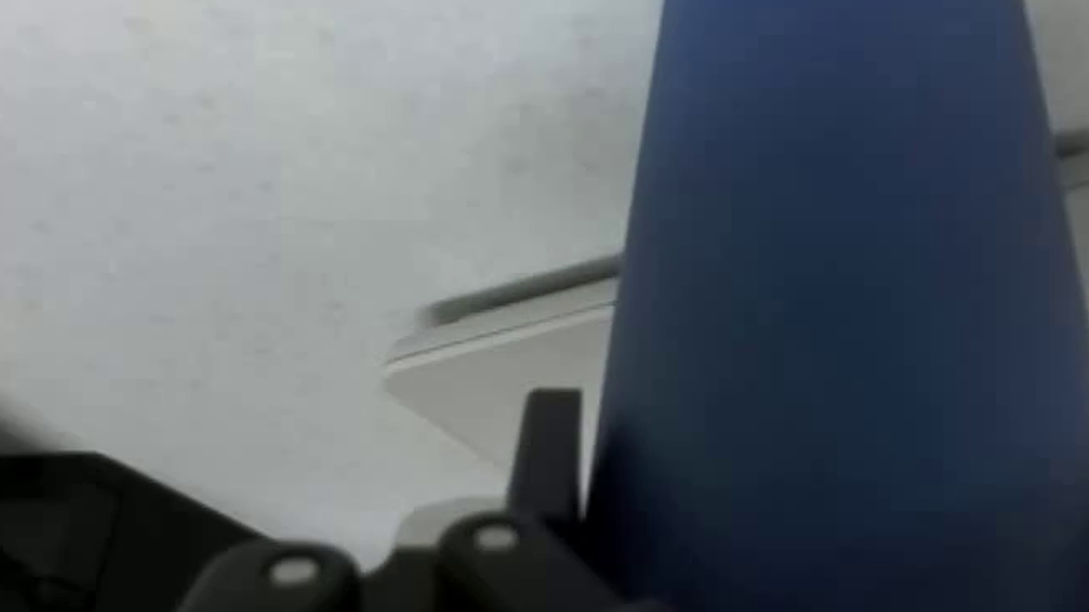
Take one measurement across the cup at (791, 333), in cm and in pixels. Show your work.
True span ≈ 6.2 cm
Edge pixels: (607, 369), (1079, 278)
Span in the image = sqrt((1079 - 607)^2 + (369 - 278)^2) = 481 px
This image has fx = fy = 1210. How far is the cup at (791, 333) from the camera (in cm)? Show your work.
Depth = focal length * true span / span in the image = 1210 * 6.2 / 481 = 15.6 cm
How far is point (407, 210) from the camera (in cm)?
26.1
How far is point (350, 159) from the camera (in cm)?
24.6
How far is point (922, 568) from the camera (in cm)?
12.8
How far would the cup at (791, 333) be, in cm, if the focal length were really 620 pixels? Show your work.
Depth = focal length * true span / span in the image = 620 * 6.2 / 481 = 8.0 cm
